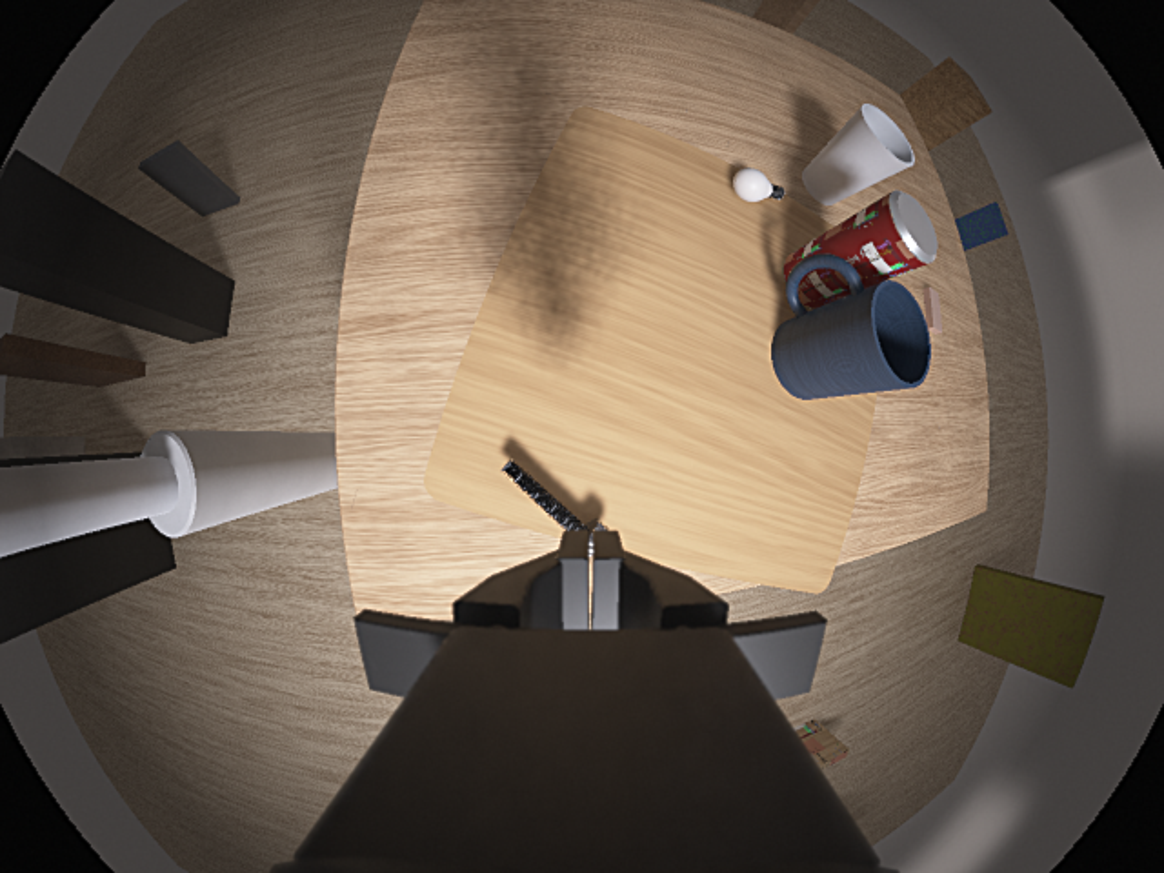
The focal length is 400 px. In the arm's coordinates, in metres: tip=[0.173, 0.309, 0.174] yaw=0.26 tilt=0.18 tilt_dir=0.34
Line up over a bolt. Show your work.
Bolt: pixel (550, 502)
Going straight down, the gripper lands at: (559, 508)
Offset right in the picture ≈ -0.006 m
Offset up in the picture ≈ 0.004 m
Picture right, in the arm's axes = (cos(yaw), sin(yaw)) = (cos(0.26), sin(0.26)) = (0.966, 0.257)
Picture up, in the arm's axes = (-sin(yaw), cos(yaw)) = (-0.257, 0.966)
Move = offset right · picture right + offset up · picture up = -0.006 · (0.966, 0.257) + 0.004 · (-0.257, 0.966) = (-0.007, 0.002) m
New position = tip + move = (0.173, 0.309) + (-0.007, 0.002) = (0.166, 0.311) m
Distance to move = √((-0.007)² + 0.002²) = 0.007 m
Lined up already (within 0.02 m)? 0.007 < 0.02, so yes
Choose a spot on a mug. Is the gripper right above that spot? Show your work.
Mug: pixel (848, 341)
Going straight down, the gripper lands at: (559, 508)
Offset right in the picture ≈ 0.171 m
Offset up in the picture ≈ 0.106 m
Picture right, in the arm's axes = (cos(yaw), sin(yaw)) = (cos(0.26), sin(0.26)) = (0.966, 0.257)
Picture up, in the arm's axes = (-sin(yaw), cos(yaw)) = (-0.257, 0.966)
Move = offset right · picture right + offset up · picture up = 0.171 · (0.966, 0.257) + 0.106 · (-0.257, 0.966) = (0.138, 0.146) m
New position = tip + move = (0.173, 0.309) + (0.138, 0.146) = (0.311, 0.455) m
Distance to move = √(0.138² + 0.146²) = 0.201 m
Lined up (within 0.02 m)? 0.201 ≥ 0.02, so no
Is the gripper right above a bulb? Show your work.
Bulb: pixel (755, 186)
Going straight down, the gripper lands at: (559, 508)
Offset right in the picture ≈ 0.157 m
Offset up in the picture ≈ 0.251 m
Picture right, in the arm's axes = (cos(yaw), sin(yaw)) = (cos(0.26), sin(0.26)) = (0.966, 0.257)
Picture up, in the arm's axes = (-sin(yaw), cos(yaw)) = (-0.257, 0.966)
Move = offset right · picture right + offset up · picture up = 0.157 · (0.966, 0.257) + 0.251 · (-0.257, 0.966) = (0.087, 0.283) m
New position = tip + move = (0.173, 0.309) + (0.087, 0.283) = (0.260, 0.592) m
Distance to move = √(0.087² + 0.283²) = 0.296 m
Lined up (within 0.02 m)? 0.296 ≥ 0.02, so no
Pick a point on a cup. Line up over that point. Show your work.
Cup: pixel (857, 157)
Going straight down, the gripper lands at: (559, 508)
Offset right in the picture ≈ 0.242 m
Offset up in the picture ≈ 0.285 m
Picture right, in the arm's axes = (cos(yaw), sin(yaw)) = (cos(0.26), sin(0.26)) = (0.966, 0.257)
Picture up, in the arm's axes = (-sin(yaw), cos(yaw)) = (-0.257, 0.966)
Move = offset right · picture right + offset up · picture up = 0.242 · (0.966, 0.257) + 0.285 · (-0.257, 0.966) = (0.161, 0.338) m
New position = tip + move = (0.173, 0.309) + (0.161, 0.338) = (0.334, 0.647) m
Distance to move = √(0.161² + 0.338²) = 0.374 m
Lined up already (within 0.02 m)? 0.374 ≥ 0.02, so no
